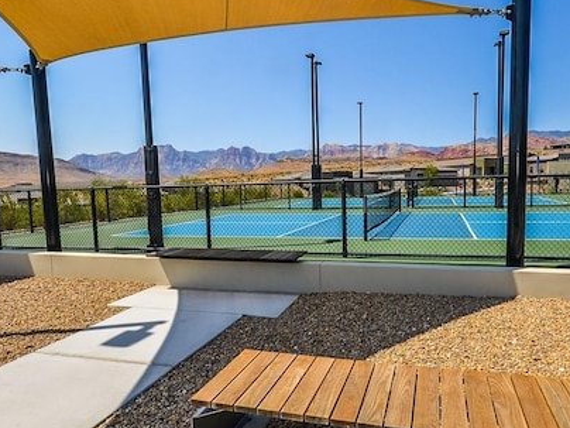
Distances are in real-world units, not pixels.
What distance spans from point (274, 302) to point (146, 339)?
1548mm

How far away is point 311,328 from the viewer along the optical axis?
4.41 m

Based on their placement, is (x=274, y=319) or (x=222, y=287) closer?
(x=274, y=319)

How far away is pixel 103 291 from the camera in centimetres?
634

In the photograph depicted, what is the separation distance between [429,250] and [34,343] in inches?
221

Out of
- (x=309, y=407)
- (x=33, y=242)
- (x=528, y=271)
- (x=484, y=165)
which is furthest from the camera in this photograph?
(x=484, y=165)

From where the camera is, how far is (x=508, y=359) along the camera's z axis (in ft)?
10.9

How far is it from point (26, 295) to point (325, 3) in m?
5.47

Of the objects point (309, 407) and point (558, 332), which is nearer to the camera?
point (309, 407)

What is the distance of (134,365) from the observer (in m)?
3.89

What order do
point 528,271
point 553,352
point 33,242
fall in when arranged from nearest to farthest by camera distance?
point 553,352, point 528,271, point 33,242

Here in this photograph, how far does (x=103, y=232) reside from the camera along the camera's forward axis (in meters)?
12.4

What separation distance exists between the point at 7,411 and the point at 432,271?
4.18 m

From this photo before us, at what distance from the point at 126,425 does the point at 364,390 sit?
159 centimetres

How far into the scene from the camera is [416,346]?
3723 millimetres

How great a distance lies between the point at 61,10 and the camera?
4.90 metres

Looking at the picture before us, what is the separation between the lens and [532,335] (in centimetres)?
372

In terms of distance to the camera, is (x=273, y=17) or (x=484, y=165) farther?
(x=484, y=165)

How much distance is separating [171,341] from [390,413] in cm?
274

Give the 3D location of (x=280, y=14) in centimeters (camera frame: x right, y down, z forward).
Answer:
(-3, -222, 481)

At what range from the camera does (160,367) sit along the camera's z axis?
12.4 ft

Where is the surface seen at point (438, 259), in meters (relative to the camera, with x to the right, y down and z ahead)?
(2.22, 0.65, 5.97)

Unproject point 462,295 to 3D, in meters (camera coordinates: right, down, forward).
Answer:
(2.12, 0.98, 4.91)
